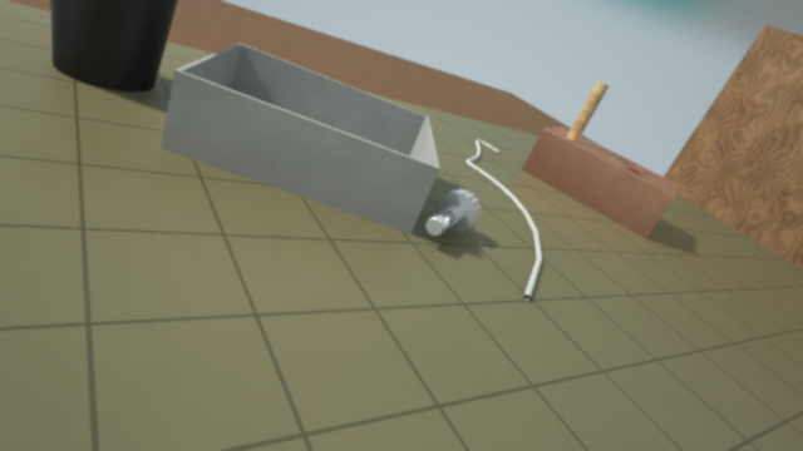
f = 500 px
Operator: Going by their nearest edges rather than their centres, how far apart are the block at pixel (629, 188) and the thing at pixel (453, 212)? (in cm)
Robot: 20.7 centimeters.
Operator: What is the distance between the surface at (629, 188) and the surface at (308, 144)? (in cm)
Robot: 31.1 centimeters.
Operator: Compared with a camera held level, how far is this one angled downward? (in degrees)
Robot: 25 degrees.
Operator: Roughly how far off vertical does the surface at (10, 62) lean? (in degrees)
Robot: 90 degrees.
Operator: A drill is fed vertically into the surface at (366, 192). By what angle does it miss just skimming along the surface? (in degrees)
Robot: 0 degrees.
